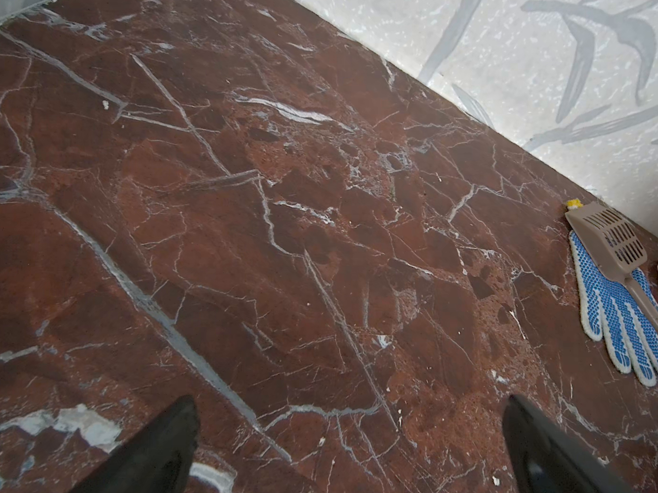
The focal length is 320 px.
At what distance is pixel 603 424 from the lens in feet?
0.949

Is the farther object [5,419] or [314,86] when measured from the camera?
[314,86]

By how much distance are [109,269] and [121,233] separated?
25 mm

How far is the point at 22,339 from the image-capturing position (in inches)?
7.25

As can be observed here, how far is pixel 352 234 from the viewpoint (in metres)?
0.286

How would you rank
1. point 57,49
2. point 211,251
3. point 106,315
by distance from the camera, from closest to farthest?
point 106,315 → point 211,251 → point 57,49

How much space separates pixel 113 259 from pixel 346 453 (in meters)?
0.190

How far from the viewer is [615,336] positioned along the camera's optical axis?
34.2 centimetres

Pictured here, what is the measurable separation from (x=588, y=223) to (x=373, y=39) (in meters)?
0.378

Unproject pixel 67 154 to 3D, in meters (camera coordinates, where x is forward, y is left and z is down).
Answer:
(0.234, 0.183, -0.061)

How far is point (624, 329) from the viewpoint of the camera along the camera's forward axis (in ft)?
1.152

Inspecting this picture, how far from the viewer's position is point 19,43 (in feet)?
0.847

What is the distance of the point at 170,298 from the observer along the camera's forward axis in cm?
21.6

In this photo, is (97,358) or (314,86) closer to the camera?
(97,358)

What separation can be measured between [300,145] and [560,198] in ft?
1.268

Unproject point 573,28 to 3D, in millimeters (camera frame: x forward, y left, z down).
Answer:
(371, -311, -259)

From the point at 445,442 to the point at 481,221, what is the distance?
0.726ft

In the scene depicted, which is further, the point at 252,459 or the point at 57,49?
the point at 57,49

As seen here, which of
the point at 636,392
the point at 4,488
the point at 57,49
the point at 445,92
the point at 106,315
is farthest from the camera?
the point at 445,92

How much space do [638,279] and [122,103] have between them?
0.617 metres

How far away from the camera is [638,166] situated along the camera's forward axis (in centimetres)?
46.0

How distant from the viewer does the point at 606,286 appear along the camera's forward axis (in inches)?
14.65

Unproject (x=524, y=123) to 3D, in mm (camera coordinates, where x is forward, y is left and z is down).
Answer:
(472, -309, -181)
